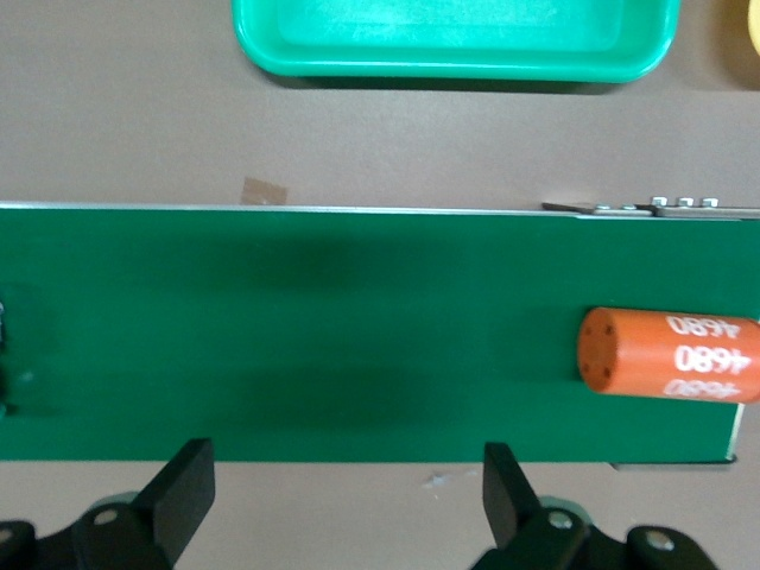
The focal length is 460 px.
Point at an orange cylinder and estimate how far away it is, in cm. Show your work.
Position in the image: (634, 353)
Opposite edges: (666, 396), (672, 312)
Size in pixels = √((672 - 666)² + (396 - 312)²) = 84 px
Physical size ≈ 4.3 cm
Depth = focal length · physical size / size in pixels = 460 · 4.3 / 84 = 23.5 cm
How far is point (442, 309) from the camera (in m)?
0.252
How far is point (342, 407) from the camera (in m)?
0.265
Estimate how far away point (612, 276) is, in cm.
25.1
